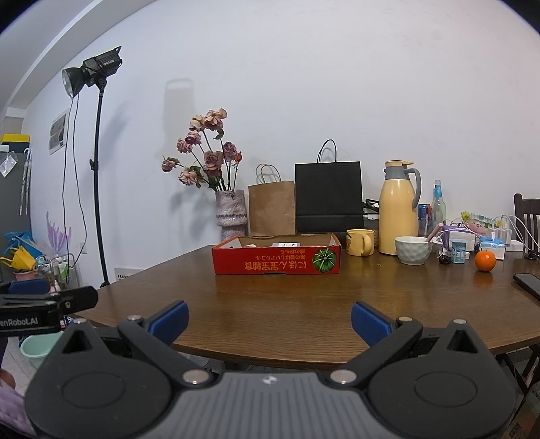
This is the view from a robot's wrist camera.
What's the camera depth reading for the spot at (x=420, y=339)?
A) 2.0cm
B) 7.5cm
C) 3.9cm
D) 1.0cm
B
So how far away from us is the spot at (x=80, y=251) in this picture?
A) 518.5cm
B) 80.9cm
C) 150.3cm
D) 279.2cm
C
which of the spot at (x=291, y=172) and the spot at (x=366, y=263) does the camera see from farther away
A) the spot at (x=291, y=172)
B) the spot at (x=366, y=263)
A
